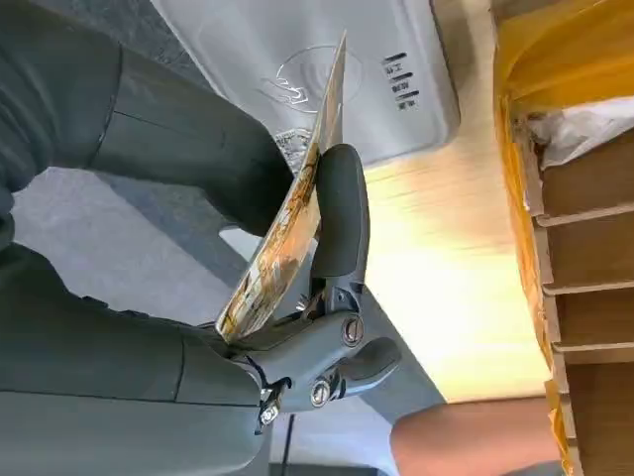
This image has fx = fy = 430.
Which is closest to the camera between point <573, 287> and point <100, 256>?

point <573, 287>

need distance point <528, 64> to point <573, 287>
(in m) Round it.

0.07

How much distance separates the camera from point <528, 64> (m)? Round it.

0.14

